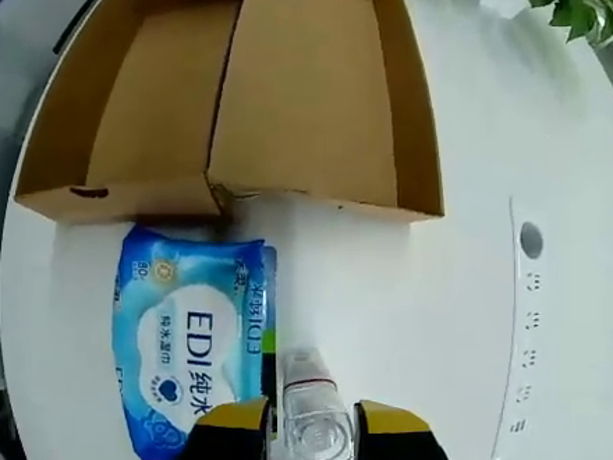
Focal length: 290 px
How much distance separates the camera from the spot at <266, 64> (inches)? about 6.7 in
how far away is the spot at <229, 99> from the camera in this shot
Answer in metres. about 0.151 m
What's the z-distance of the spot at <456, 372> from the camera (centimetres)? about 22.1 cm
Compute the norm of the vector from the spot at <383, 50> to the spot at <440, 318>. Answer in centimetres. about 27.1 cm
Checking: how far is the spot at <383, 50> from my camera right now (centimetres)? about 26.1 cm
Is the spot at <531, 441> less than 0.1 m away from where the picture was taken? no
